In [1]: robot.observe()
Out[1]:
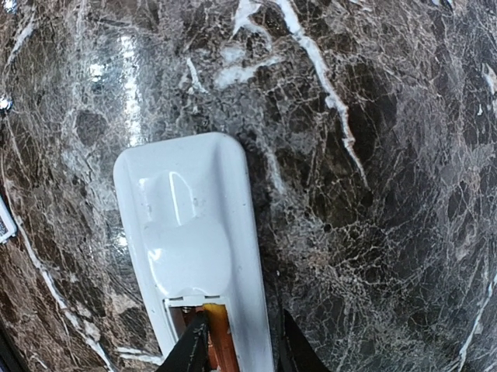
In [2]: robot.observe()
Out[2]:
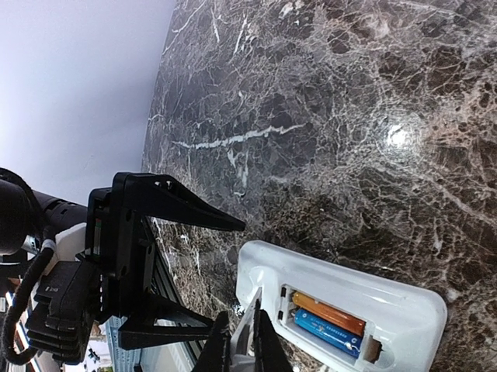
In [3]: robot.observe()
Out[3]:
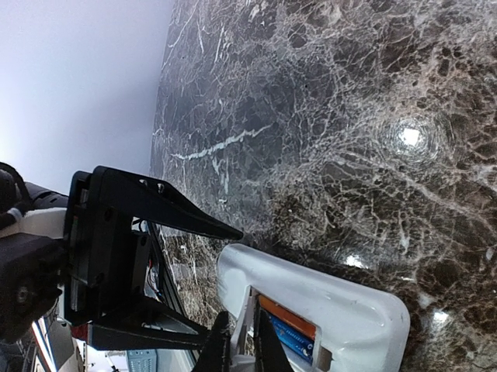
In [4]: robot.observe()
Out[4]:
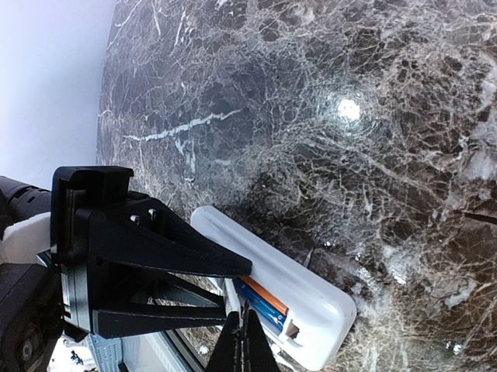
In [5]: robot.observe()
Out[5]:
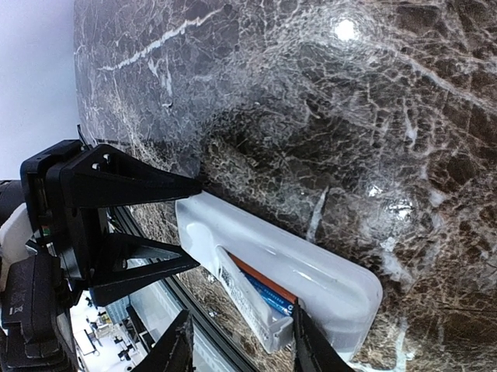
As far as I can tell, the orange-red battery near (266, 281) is 105 millimeters from the camera.
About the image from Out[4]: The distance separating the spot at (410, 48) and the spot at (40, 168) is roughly 724 millimeters.
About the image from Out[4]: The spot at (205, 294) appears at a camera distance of 147 millimeters.
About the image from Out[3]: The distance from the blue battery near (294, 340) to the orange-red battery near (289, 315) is 11 millimeters.
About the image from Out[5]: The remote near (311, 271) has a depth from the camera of 94 millimeters.
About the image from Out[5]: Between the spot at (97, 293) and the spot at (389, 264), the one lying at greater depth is the spot at (97, 293).
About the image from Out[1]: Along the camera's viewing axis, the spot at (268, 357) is 94 millimeters out.
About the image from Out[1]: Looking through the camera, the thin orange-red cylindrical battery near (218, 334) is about 87 millimeters away.
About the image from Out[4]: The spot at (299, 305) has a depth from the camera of 113 millimeters.
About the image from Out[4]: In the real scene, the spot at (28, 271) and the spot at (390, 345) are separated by 153 millimeters, point to point.
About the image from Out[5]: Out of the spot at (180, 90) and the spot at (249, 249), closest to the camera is the spot at (249, 249).
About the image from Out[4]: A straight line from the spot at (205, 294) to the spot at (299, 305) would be 60 millimeters long.
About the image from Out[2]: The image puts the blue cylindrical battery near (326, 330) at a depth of 103 millimeters.
